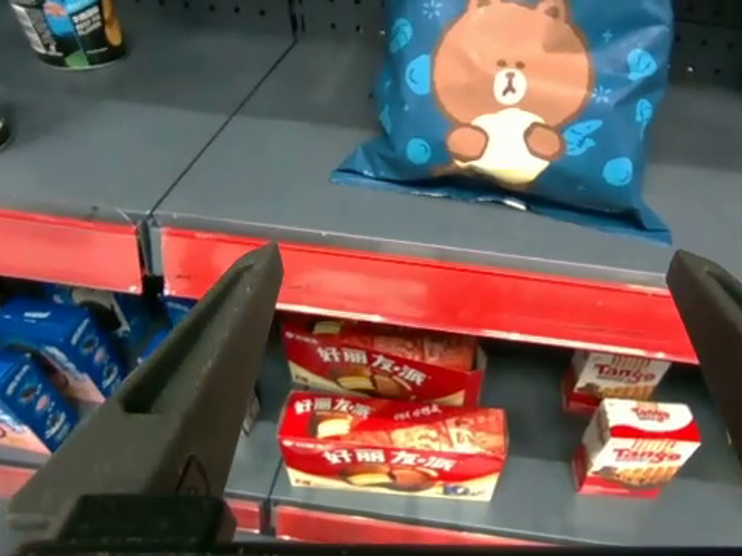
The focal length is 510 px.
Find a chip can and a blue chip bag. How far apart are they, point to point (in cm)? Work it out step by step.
Chip can: pixel (71, 28), depth ≈ 39.6 cm
Blue chip bag: pixel (518, 91), depth ≈ 28.2 cm
Gap in the image plane ≈ 34.0 cm
Depth gap = 39.6 − 28.2 = 11.4 cm
Total distance = √(gap in the image plane² + depth gap²) = √(34.0² + 11.4²) = 35.9 cm
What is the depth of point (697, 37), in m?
0.470
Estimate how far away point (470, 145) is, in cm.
29.2
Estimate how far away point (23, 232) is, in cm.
29.1
